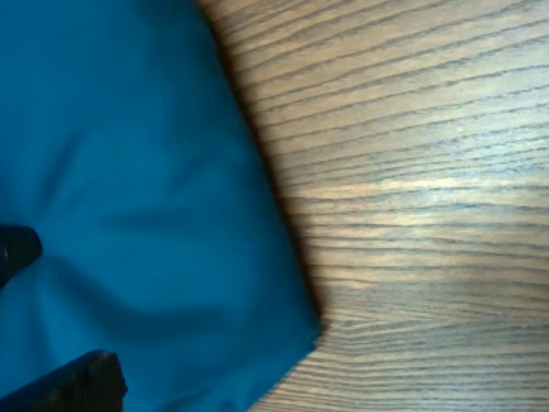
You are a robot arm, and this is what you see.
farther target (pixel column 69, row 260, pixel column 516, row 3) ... Pixel column 69, row 260.
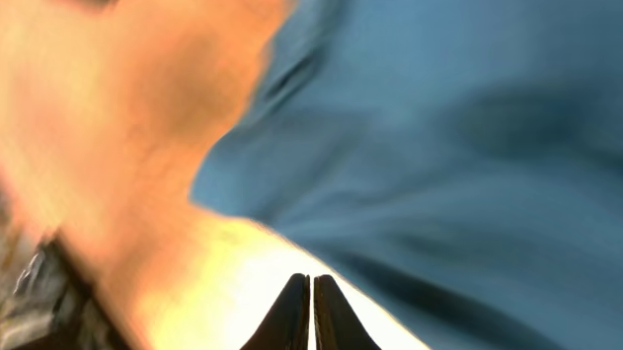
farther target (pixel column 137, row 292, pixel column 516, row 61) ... Pixel column 137, row 292.
